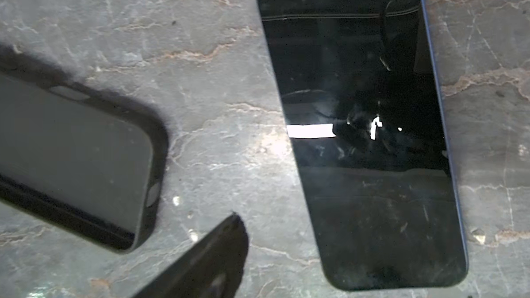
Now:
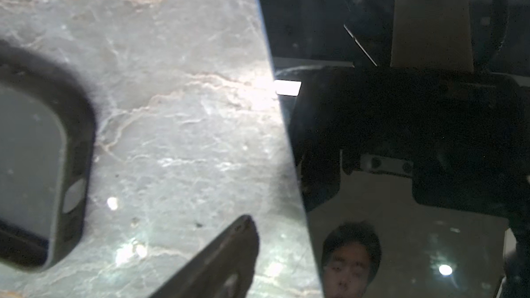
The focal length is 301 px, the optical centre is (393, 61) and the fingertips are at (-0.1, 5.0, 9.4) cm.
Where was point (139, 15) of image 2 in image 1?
[199, 69]
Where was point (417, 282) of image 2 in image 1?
[384, 241]
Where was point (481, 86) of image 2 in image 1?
[405, 95]
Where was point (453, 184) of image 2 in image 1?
[398, 162]
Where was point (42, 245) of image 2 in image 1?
[127, 236]
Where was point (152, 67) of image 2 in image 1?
[206, 102]
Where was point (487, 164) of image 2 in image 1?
[415, 145]
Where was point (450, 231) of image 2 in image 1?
[399, 197]
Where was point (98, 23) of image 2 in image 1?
[174, 76]
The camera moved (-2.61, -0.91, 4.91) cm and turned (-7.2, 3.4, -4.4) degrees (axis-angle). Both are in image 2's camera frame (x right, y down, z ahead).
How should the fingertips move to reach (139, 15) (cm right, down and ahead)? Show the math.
Same point in image 1: (199, 69)
Lens distortion: small
Without the rotation = (199, 69) rotated by (7.2, -3.4, 4.4) degrees = (172, 14)
Shift in x = 172 − 139 = 33 px
Pixels from centre = 172 − 393 = -221 px
Depth = (focal length × move right − pixels from centre × move ahead) / shift = (301 × (-2.61) − (-221) × 4.91) / 33 = (-785.61 − (-1085.11)) / 33 = 299.5 / 33 = 9.1 cm
Right of the camera = (x − centre x) × depth / focal length = (139 − 393) × 9.1 / 301 = -7.7 cm
Down from the camera = (y − centre y) × depth / focal length = (15 − 61) × 9.1 / 301 = -1.4 cm
From the fingertips = (right, down, depth) − fingertips = (-7.7, -1.4, 9.1) − (-0.1, 5.0, 9.4) = (-7.6, -6.4, -0.3) cm
Would closing now pinch that exact spot? no
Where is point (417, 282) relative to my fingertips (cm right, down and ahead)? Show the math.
Same point in image 1: (384, 241)
Lens distortion: small
Without the rotation = (384, 241) rotated by (7.2, -3.4, 4.4) degrees = (356, 192)
Shift in y = 192 − 282 = -90 px
Pixels from centre = 192 − 61 = 131 px
Depth = (focal length × move down − pixels from centre × move ahead) / shift = (301 × (-0.91) − 131 × 4.91) / (-90) = (-273.91 − 643.21) / (-90) = -917.12 / (-90) = 10.2 cm
Right of the camera ≈ 0.8 cm
Down from the camera ≈ 7.1 cm
From the fingertips = (right, down, depth) − fingertips = (0.8, 7.1, 10.2) − (-0.1, 5.0, 9.4) = (0.9, 2.1, 0.8) cm
Would closing now pinch that exact spot? no
